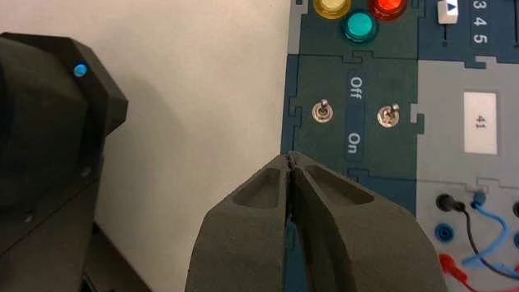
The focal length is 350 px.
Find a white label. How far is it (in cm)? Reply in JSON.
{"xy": [480, 101], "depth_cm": 28.0}
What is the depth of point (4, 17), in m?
0.448
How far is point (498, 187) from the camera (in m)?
0.267
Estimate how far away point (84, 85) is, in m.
0.278
